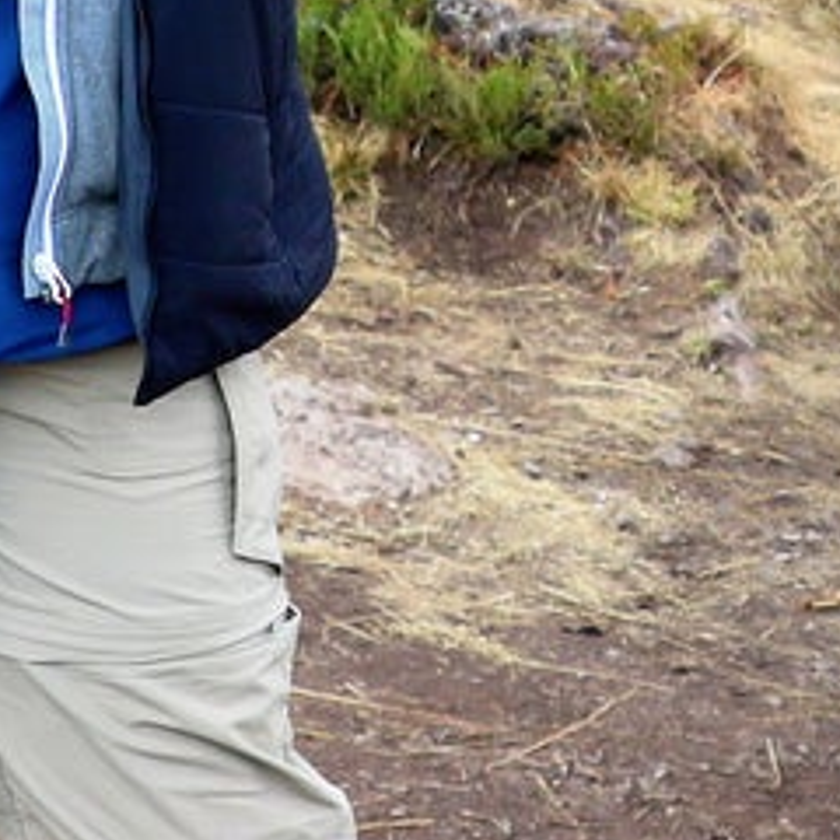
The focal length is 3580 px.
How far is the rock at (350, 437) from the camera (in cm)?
487.5
